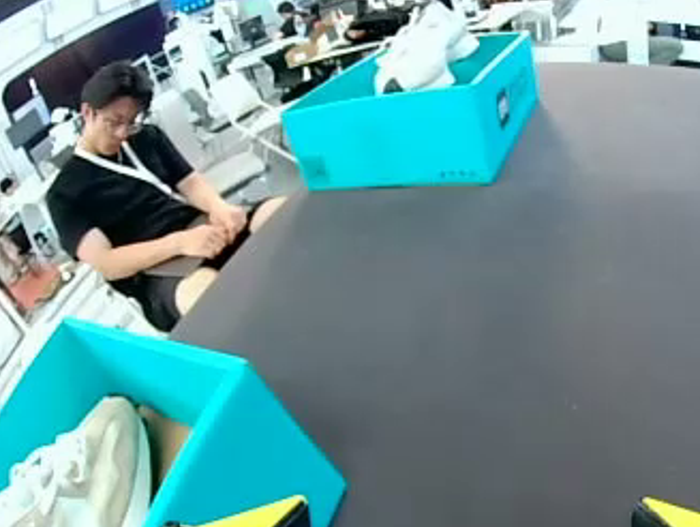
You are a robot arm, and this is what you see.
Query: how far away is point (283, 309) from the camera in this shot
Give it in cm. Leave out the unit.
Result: 50.2
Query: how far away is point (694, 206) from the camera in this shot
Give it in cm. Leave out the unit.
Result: 40.6
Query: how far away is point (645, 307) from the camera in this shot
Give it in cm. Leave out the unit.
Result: 32.6
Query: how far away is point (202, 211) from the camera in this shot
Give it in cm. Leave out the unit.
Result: 135.1
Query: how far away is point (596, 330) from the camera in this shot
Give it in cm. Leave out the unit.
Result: 32.8
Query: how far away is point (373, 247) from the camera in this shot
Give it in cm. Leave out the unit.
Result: 53.5
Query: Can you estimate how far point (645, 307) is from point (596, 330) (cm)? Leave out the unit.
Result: 5.4
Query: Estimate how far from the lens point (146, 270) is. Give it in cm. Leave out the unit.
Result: 118.8
